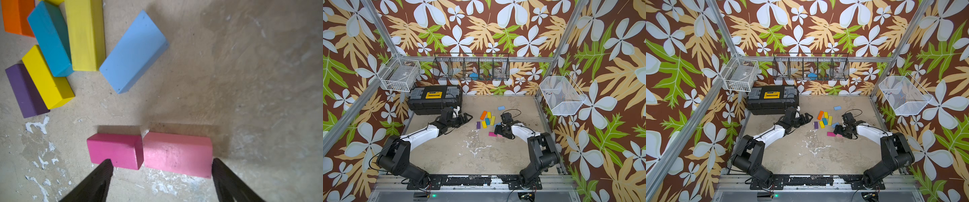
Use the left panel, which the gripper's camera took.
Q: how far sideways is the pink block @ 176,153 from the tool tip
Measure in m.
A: right by 0.013 m
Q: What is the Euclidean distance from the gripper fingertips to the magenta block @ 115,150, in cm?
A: 5.1 cm
